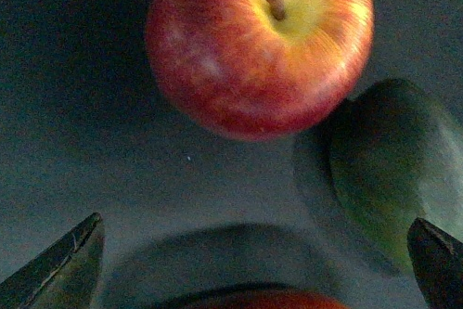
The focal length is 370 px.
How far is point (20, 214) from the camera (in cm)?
15.2
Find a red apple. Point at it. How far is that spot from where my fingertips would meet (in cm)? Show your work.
Where the fingertips would meet: pixel (254, 229), depth ≈ 10.0 cm
Red apple: pixel (257, 57), depth ≈ 10.7 cm
Forward = object depth - fingertip depth = 10.7 - 10.0 = 0.7 cm
Right of the fingertips ≈ 0.1 cm
Down from the fingertips ≈ -4.8 cm
Straight-line distance = √(forward² + right² + down²) = √(0.7² + 0.1² + (-4.8)²) = 4.9 cm
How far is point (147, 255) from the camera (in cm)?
16.2
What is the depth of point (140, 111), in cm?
16.4
